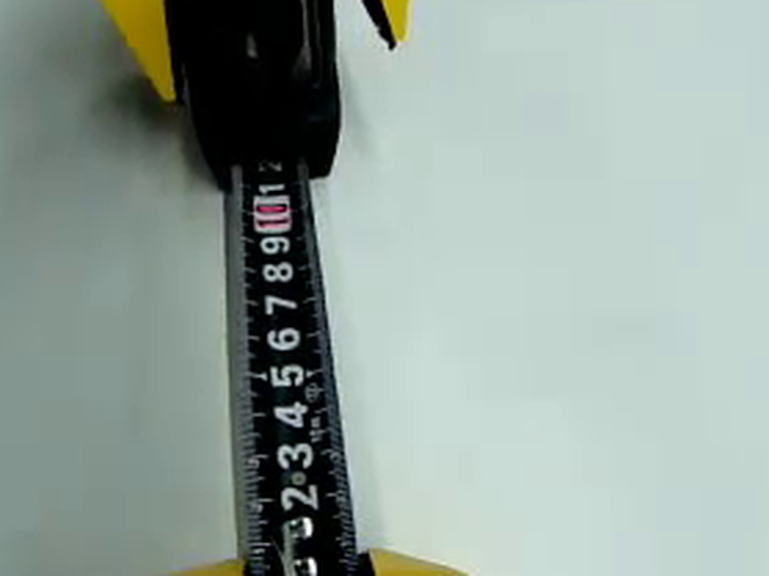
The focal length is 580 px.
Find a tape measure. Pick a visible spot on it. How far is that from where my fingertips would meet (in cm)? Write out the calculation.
Where the fingertips would meet: pixel (331, 554), depth ≈ 12.5 cm
Tape measure: pixel (299, 541), depth ≈ 11.8 cm
Ahead = object depth − fingertip depth = 11.8 − 12.5 = -0.7 cm
Right of the fingertips ≈ -0.7 cm
Down from the fingertips ≈ -0.7 cm
Distance = √(ahead² + right² + down²) = √((-0.7)² + (-0.7)² + (-0.7)²) = 1.2 cm
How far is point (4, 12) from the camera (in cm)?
26.2
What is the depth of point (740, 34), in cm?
22.8
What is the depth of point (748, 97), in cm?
20.1
